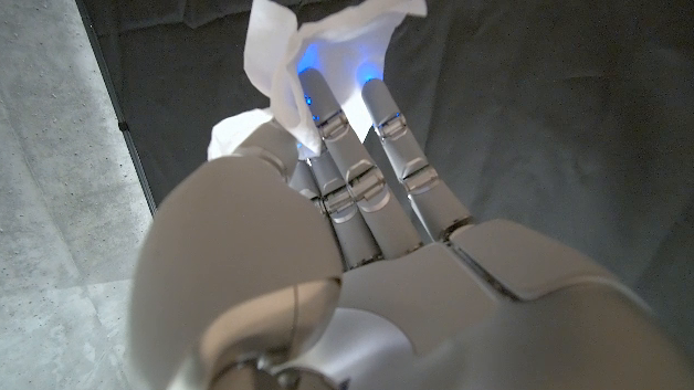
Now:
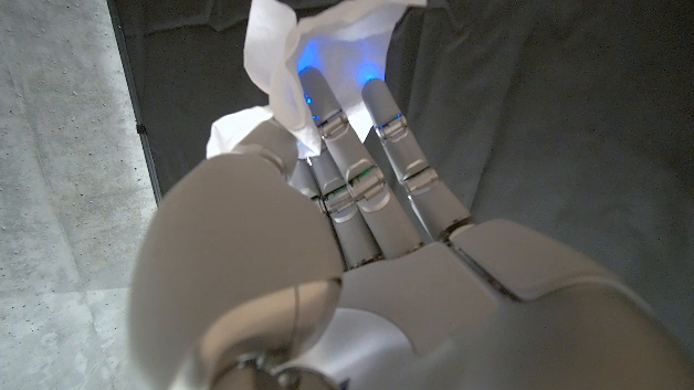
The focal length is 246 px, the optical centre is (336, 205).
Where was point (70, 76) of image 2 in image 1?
[47, 79]
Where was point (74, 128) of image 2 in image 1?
[57, 130]
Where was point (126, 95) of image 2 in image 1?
[104, 94]
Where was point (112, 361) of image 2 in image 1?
[118, 349]
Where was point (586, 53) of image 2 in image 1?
[490, 42]
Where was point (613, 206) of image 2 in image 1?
[518, 158]
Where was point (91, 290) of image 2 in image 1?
[91, 283]
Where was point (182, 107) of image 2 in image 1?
[164, 102]
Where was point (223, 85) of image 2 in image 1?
[203, 80]
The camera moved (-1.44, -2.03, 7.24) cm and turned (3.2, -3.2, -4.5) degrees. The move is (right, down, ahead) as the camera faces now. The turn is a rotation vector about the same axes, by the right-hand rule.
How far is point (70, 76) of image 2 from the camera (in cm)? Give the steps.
Match in image 1: (47, 79)
Lens distortion: small, but non-square pixels can throw off triangulation
Depth ~ 60.6 cm
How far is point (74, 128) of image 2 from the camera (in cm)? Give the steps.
Match in image 1: (57, 130)
Lens distortion: small
With the camera's turn undone = (57, 130) rotated by (-3.2, 3.2, 4.5) degrees = (96, 129)
Shift in x = 96 - 74 = 22 px
Pixels from centre = 96 - 336 = -240 px
Depth = (focal length * move right - pixels from centre * move ahead) / shift = (246 * (-1.44) - (-240) * 7.24) / 22 = (-354.24 - (-1737.6)) / 22 = 1383.36 / 22 = 62.9 cm
